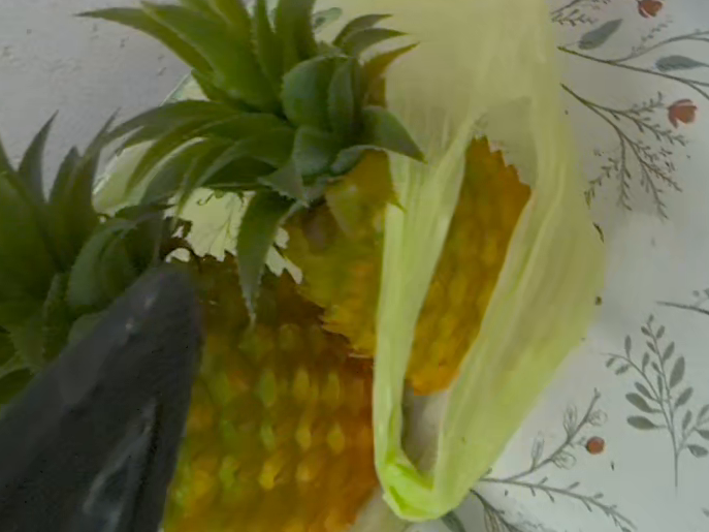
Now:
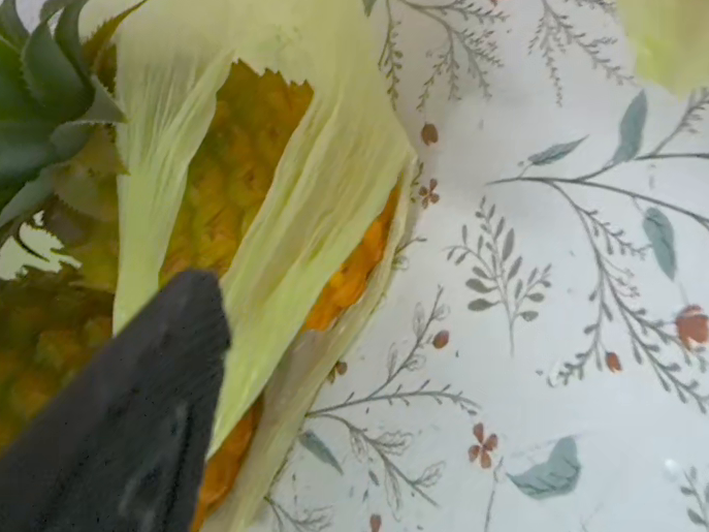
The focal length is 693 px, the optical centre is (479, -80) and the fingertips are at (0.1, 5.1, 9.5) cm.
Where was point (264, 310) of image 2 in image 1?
[502, 389]
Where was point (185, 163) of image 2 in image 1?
[448, 213]
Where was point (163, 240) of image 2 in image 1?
[424, 282]
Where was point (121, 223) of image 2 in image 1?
[384, 252]
